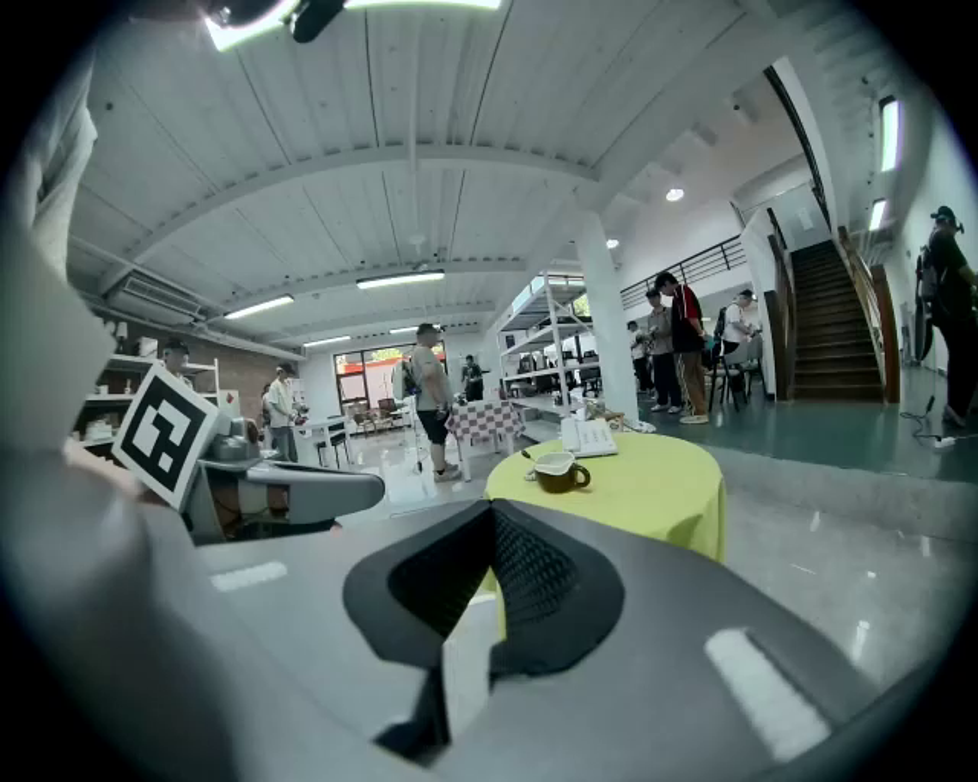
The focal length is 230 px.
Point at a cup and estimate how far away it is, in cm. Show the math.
Location: (558, 474)
Endpoints: (537, 477), (581, 467)
Apparent size = sqrt((581 - 537)^2 + (477 - 467)^2) = 45 px
Actual size ≈ 9.6 cm
Distance = focal length * actual size / apparent size = 230 * 9.6 / 45 = 49.1 cm
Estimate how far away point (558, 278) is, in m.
6.003
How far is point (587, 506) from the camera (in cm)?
39.5
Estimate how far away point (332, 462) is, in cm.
270.2
